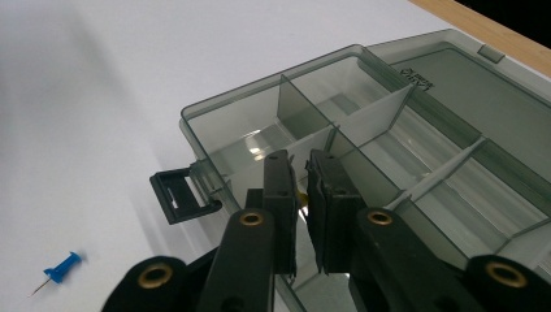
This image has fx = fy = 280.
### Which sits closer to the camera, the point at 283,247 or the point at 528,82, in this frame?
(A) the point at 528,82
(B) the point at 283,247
B

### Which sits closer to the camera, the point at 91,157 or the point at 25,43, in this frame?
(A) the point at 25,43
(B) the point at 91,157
B

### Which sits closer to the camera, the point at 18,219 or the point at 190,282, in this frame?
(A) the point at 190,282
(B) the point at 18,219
A

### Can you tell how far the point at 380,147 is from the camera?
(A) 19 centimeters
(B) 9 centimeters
A

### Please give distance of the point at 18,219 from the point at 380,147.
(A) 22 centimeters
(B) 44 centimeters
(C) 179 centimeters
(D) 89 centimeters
A

